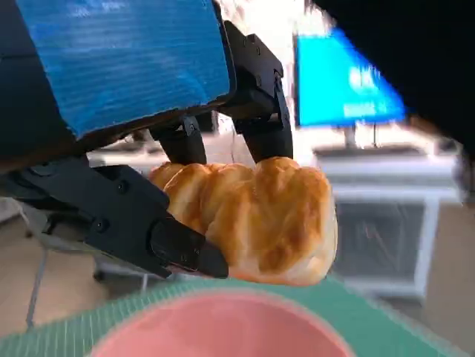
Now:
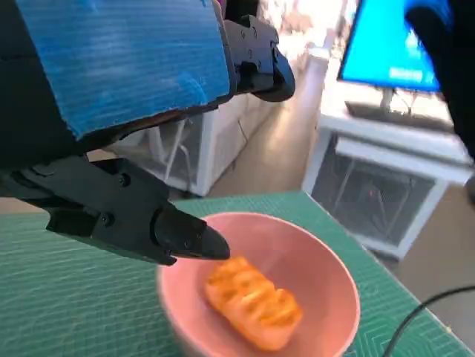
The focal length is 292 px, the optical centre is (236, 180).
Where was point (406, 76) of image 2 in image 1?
[360, 110]
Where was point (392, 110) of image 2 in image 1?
[358, 146]
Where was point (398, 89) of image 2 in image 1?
[358, 125]
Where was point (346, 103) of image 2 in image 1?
[314, 149]
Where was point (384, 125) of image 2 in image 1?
[355, 160]
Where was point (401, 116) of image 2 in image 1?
[368, 149]
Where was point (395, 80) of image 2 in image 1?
[351, 116]
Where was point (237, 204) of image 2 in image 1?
[210, 283]
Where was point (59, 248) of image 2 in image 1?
out of view
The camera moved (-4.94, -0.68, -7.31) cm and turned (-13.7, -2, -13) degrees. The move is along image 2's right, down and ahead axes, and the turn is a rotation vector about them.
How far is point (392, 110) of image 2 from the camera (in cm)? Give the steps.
In image 1: (358, 146)
Lens distortion: small
Without the rotation = (358, 146) rotated by (13.7, 2, 13) degrees = (389, 104)
Shift in y = 104 - 110 = -6 px, too small to triangulate
Estimated depth ~ 111.8 cm
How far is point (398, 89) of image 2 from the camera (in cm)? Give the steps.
In image 1: (358, 125)
Lens distortion: small
Without the rotation = (358, 125) rotated by (13.7, 2, 13) degrees = (397, 81)
Shift in y = 81 - 89 = -8 px, too small to triangulate
Estimated depth ~ 102.5 cm
